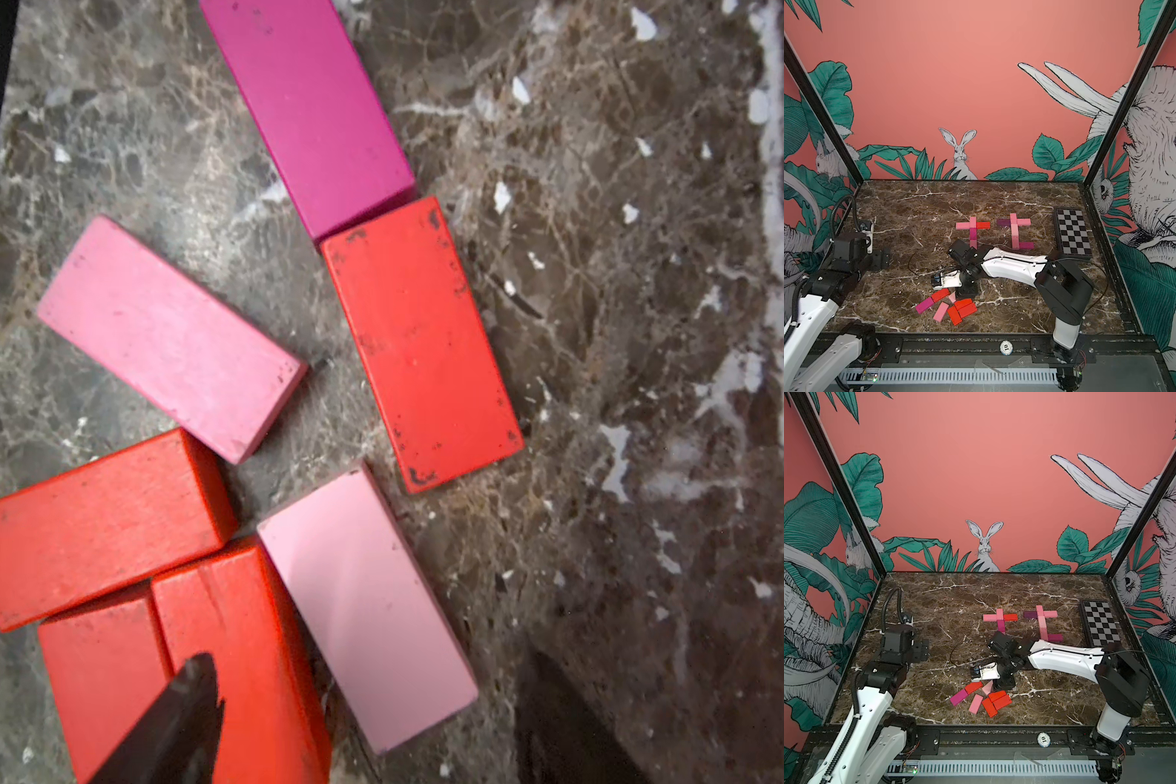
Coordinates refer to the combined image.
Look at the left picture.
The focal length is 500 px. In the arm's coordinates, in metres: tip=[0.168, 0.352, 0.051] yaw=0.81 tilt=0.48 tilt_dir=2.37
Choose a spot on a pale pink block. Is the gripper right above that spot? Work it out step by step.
Pale pink block: at (365, 612)
Spot straight below the gripper: (364, 615)
Error right in the picture: about 0.001 m
Error up in the picture: about 0.001 m
Picture right, in the arm's axes = (cos(yaw), sin(yaw)) = (cos(0.81), sin(0.81)) = (0.689, 0.724)
Picture up, in the arm's axes = (-sin(yaw), cos(yaw)) = (-0.724, 0.689)
Move = error right * picture right + error up * picture up = 0.001 * (0.689, 0.724) + 0.001 * (-0.724, 0.689) = (0.000, 0.001) m
New position = tip + move = (0.168, 0.352) + (0.000, 0.001) = (0.168, 0.353) m
Distance to move = sqrt(0.000^2 + 0.001^2) = 0.001 m
Lined up (within 0.02 m)? 0.001 < 0.02, so yes
